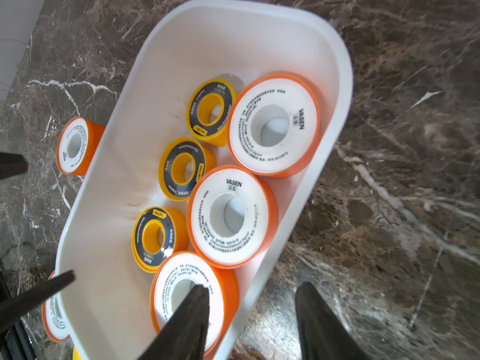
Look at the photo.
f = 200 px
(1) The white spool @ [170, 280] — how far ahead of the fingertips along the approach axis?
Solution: Approx. 51 mm.
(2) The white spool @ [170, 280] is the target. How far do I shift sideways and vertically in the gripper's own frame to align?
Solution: The alignment correction needed for the white spool @ [170, 280] in the gripper's frame is 69 mm to the left and 58 mm down.
